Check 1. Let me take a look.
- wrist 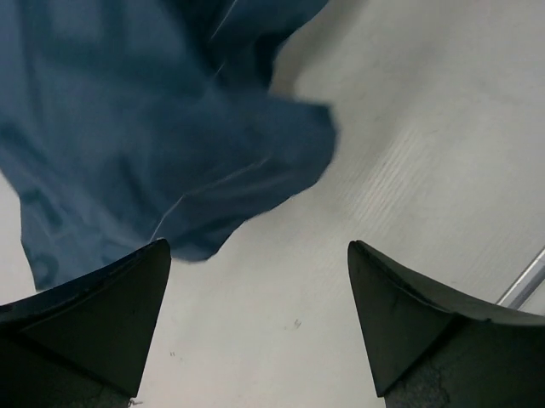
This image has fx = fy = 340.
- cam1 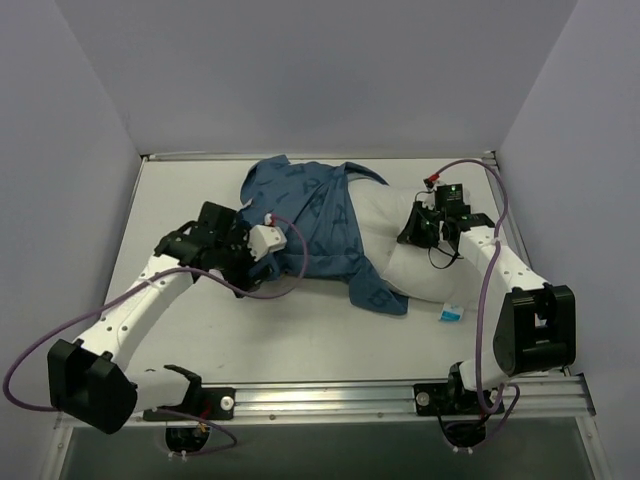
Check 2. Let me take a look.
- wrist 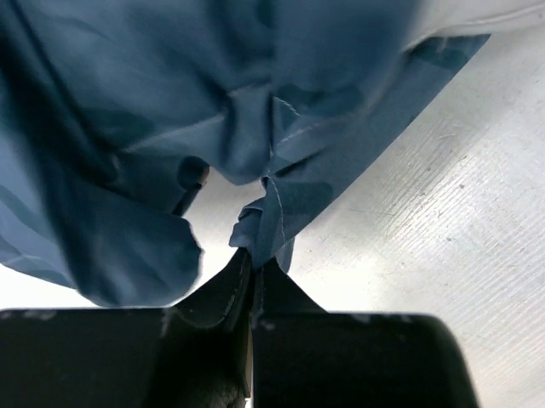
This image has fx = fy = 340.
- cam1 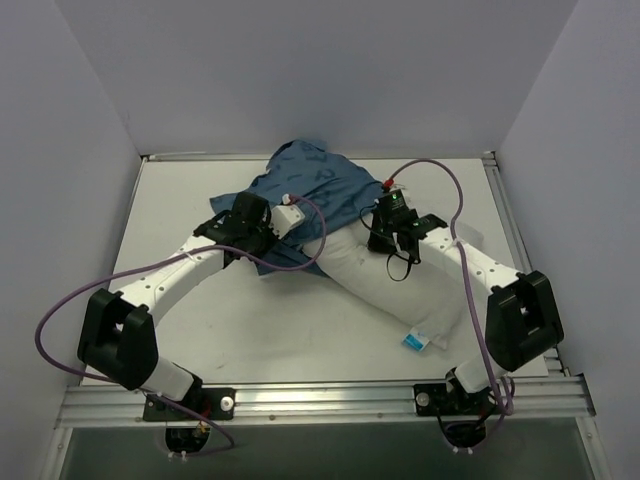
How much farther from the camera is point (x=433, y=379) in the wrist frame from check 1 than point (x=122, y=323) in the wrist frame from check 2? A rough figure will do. 40 millimetres
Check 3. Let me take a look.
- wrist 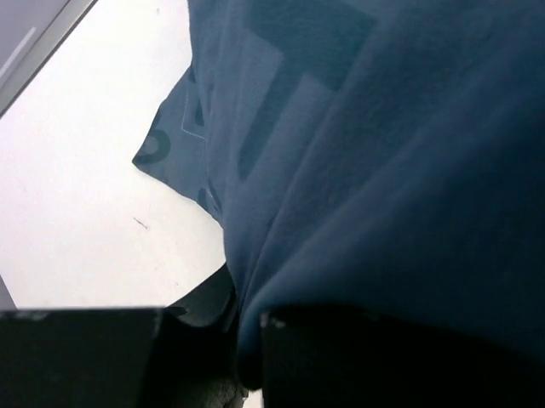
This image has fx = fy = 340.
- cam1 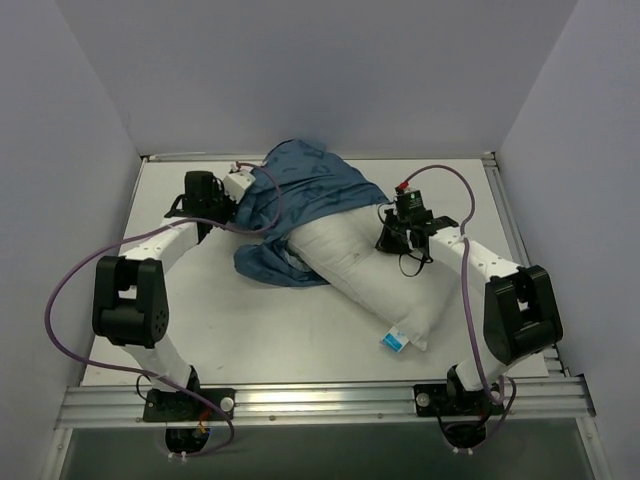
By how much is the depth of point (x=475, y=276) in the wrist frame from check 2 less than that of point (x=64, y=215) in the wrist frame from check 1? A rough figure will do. 37 millimetres
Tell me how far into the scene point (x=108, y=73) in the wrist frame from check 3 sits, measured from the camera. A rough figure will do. 288 millimetres
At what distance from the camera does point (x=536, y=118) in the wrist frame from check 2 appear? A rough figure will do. 203 millimetres
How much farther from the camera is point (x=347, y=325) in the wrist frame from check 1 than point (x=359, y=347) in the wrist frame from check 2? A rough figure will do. 272 millimetres
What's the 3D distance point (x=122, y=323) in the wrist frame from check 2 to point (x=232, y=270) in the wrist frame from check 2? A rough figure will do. 73 millimetres
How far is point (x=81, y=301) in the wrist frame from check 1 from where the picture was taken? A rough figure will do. 81 millimetres
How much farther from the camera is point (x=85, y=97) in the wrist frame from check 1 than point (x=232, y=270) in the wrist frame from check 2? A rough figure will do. 114 millimetres
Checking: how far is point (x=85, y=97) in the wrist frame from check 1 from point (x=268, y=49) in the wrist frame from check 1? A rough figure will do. 125 millimetres
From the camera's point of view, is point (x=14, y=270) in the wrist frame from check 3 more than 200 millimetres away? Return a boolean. true
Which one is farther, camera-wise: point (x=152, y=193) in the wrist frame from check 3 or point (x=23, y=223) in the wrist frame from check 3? point (x=23, y=223) in the wrist frame from check 3
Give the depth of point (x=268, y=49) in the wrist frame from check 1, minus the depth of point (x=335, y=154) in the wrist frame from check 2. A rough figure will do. 40 millimetres
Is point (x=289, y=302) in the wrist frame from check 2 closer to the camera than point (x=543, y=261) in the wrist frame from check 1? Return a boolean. true
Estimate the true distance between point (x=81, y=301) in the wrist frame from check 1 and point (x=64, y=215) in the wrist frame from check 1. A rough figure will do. 232 millimetres
